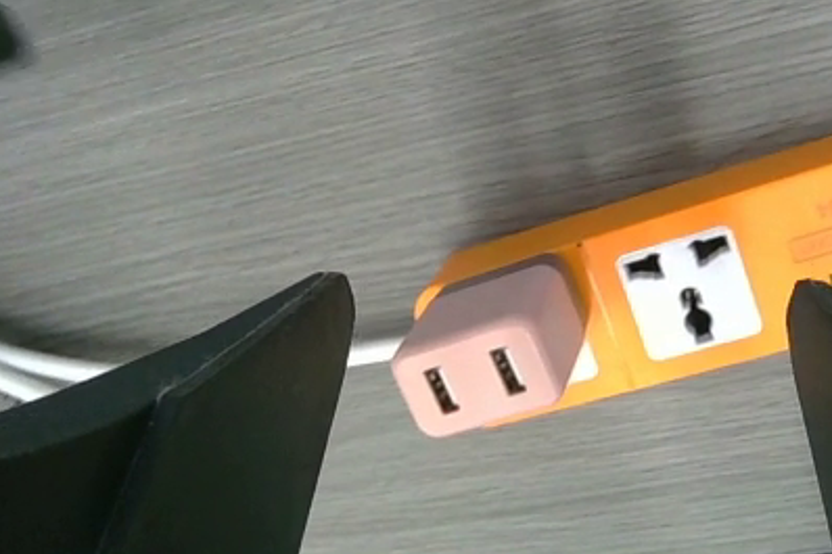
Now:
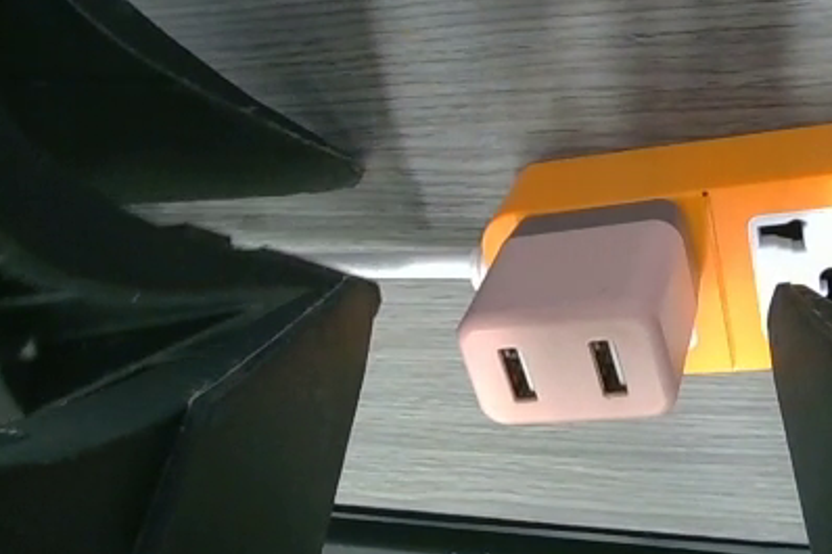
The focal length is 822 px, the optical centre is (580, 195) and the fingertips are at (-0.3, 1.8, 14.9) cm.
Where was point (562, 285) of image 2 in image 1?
[469, 317]
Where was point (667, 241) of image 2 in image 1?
[549, 276]
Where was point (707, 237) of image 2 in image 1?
[587, 279]
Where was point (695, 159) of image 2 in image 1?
[573, 224]
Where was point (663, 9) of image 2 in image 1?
[533, 115]
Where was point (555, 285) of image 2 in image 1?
[464, 318]
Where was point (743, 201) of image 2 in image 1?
[609, 246]
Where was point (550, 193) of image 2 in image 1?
[465, 267]
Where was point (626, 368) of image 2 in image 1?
[521, 370]
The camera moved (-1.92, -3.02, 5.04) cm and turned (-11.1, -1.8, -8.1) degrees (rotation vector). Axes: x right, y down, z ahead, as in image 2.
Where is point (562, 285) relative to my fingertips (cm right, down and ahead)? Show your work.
In image 1: (469, 317)
Lens distortion: small
With the camera's turn undone = (469, 317) rotated by (11.1, 1.8, 8.1) degrees = (491, 142)
Parallax in y = 142 - 285 = -143 px
Pixels from centre = 142 - 195 = -53 px
Depth = (focal length · move down - pixels from centre · move ahead) / parallax = (822 · (-3.02) - (-53) · 5.04) / (-143) = (-2482.44 - (-267.12)) / (-143) = -2215.32 / (-143) = 15.5 cm
Right of the camera = (x - centre x) · depth / focal length = (562 - 580) · 15.5 / 822 = -0.3 cm
Down from the camera = (y - centre y) · depth / focal length = (285 - 195) · 15.5 / 822 = 1.7 cm
Offset = (right, down, depth) - fingertips = (-0.3, 1.7, 15.5) - (-0.3, 1.8, 14.9) = (0.0, -0.1, 0.6) cm
If I closed now, would that point be between the fingertips? yes
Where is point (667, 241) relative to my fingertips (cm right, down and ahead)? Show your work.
In image 1: (549, 276)
Lens distortion: small
With the camera's turn undone = (549, 276) rotated by (11.1, 1.8, 8.1) degrees = (575, 113)
Parallax in y = 113 - 241 = -128 px
Pixels from centre = 113 - 195 = -82 px
Depth = (focal length · move down - pixels from centre · move ahead) / parallax = (822 · (-3.02) - (-82) · 5.04) / (-128) = (-2482.44 - (-413.28)) / (-128) = -2069.16 / (-128) = 16.2 cm
Right of the camera = (x - centre x) · depth / focal length = (667 - 580) · 16.2 / 822 = 1.7 cm
Down from the camera = (y - centre y) · depth / focal length = (241 - 195) · 16.2 / 822 = 0.9 cm
Offset = (right, down, depth) - fingertips = (1.7, 0.9, 16.2) - (-0.3, 1.8, 14.9) = (2.0, -0.9, 1.3) cm
If I closed now, would that point be between the fingertips? no
